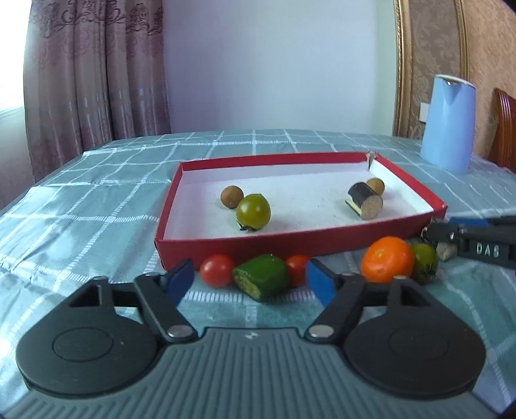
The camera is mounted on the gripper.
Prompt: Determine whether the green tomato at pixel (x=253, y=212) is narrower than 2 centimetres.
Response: Nope.

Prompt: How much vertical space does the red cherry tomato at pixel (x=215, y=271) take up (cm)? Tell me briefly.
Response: I'd say 2.1 centimetres.

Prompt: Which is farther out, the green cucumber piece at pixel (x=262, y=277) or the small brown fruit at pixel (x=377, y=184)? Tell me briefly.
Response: The small brown fruit is farther.

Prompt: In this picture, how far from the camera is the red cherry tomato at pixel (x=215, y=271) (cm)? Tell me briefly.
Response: Estimated at 17.0 centimetres.

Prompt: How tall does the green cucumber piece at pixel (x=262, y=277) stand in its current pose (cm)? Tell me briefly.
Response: Its top is 2.7 centimetres up.

